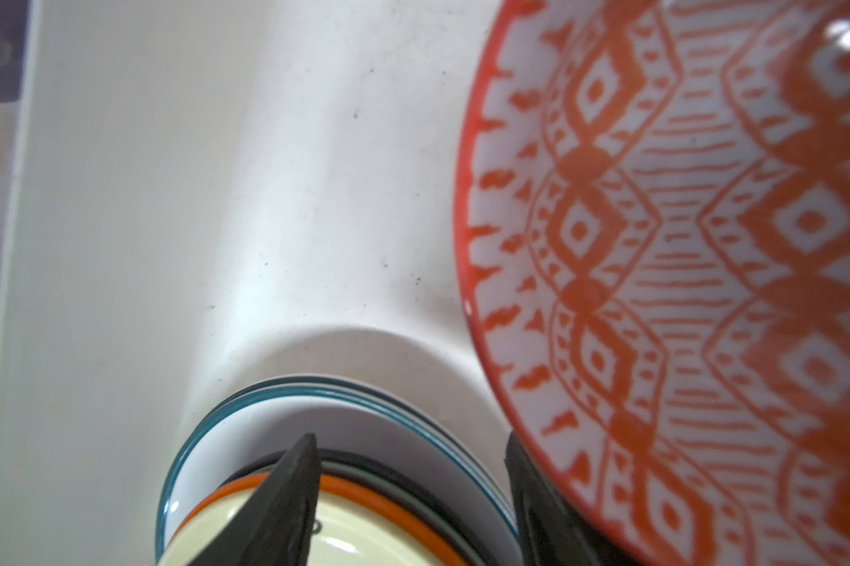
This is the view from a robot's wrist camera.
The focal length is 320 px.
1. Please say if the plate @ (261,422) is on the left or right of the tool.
Left.
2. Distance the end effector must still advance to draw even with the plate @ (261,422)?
Around 3.7 centimetres.
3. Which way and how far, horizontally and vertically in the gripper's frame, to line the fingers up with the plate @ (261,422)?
Left 6.6 centimetres; down 3.5 centimetres.
